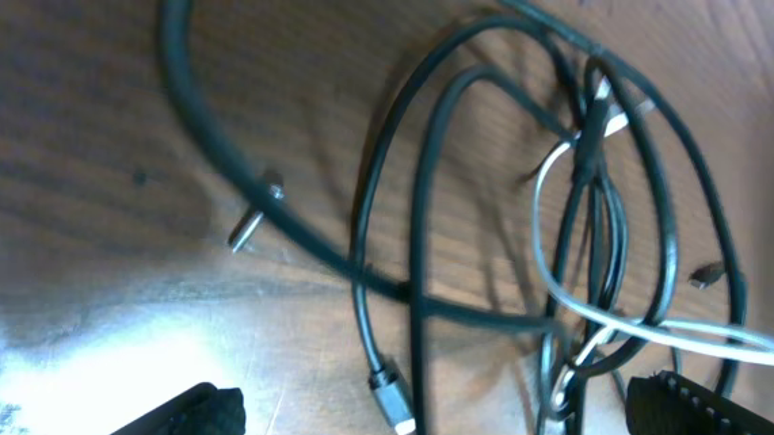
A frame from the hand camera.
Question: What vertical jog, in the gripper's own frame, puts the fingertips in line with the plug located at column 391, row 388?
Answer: down 4.9 cm

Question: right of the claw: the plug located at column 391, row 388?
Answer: nope

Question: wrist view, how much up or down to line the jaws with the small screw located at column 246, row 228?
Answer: up 2.0 cm

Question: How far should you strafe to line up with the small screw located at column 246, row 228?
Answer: left 5.4 cm

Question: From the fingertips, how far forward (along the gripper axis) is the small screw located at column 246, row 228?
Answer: 4.7 cm

